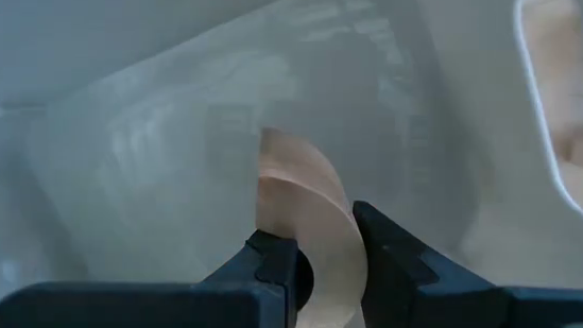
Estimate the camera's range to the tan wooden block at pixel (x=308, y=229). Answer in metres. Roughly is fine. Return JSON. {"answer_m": 0.08}
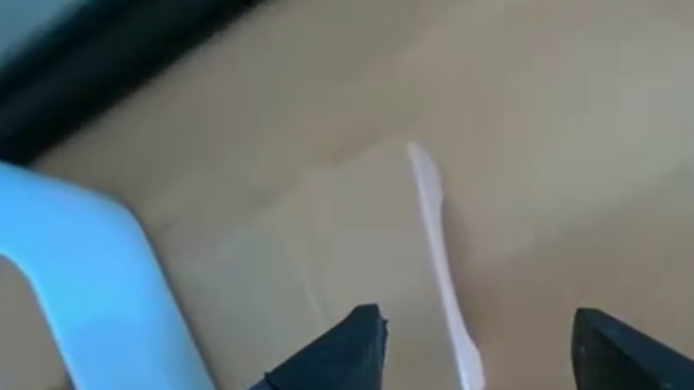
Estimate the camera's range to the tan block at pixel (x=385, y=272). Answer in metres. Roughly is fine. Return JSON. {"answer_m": 0.13}
